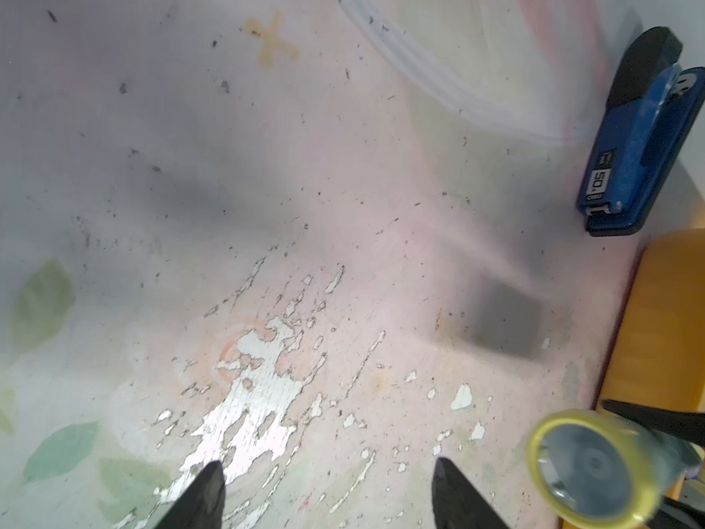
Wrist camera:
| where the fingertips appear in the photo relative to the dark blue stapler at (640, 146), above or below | below |
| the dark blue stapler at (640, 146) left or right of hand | right |
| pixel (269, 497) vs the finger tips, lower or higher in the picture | lower |
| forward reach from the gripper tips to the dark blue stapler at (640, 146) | 20.3 cm |
